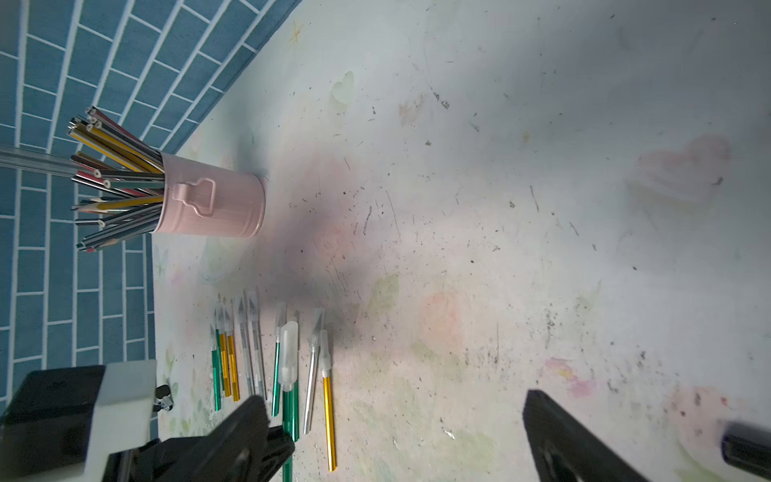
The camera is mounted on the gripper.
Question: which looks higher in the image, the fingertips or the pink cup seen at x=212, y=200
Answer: The pink cup seen at x=212, y=200 is higher in the image.

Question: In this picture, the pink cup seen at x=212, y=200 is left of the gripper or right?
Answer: Left, judging by the image.

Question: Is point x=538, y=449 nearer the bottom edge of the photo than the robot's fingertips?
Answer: Yes.

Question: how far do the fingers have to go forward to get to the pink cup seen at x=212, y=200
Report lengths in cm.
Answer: Close to 26.2cm.

